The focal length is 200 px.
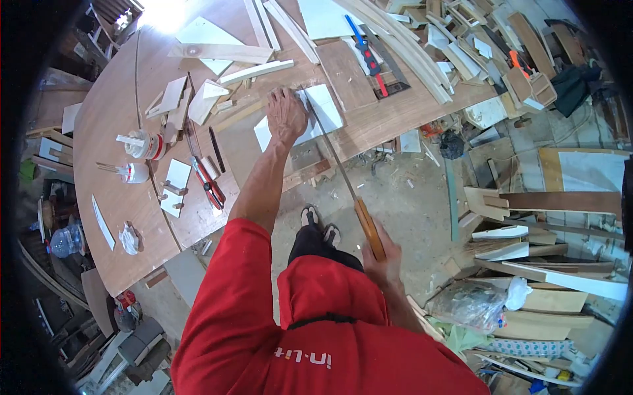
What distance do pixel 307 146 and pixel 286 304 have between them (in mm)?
387

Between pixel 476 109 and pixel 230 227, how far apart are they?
0.759 m

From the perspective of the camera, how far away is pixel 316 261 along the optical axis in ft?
1.928

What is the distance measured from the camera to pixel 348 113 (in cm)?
47.4

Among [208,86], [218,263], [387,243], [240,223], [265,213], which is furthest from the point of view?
[208,86]

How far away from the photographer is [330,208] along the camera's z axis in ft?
4.176

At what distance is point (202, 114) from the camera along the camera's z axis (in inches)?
17.33

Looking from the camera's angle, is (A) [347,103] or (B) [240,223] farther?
(A) [347,103]

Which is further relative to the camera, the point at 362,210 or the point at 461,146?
the point at 461,146

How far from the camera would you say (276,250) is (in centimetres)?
127.7

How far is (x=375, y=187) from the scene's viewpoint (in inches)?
50.19

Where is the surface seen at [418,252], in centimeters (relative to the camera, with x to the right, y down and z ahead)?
(66.6, 35.0, 134.9)

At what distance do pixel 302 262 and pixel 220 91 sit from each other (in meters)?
0.548

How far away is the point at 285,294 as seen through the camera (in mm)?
483

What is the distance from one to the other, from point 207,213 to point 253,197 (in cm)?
30.3

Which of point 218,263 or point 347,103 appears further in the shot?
point 347,103

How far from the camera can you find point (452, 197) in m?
1.301

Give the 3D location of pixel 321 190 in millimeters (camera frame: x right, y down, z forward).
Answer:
(-40, -88, 1273)

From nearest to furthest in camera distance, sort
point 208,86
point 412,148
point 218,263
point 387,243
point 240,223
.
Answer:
point 218,263 → point 240,223 → point 387,243 → point 208,86 → point 412,148

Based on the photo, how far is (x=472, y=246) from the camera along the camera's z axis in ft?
4.400

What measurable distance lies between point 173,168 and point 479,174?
1.988m

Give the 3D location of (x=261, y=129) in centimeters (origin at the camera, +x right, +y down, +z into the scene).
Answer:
(-15.5, -17.5, 43.3)

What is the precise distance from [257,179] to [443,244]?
149.8 centimetres
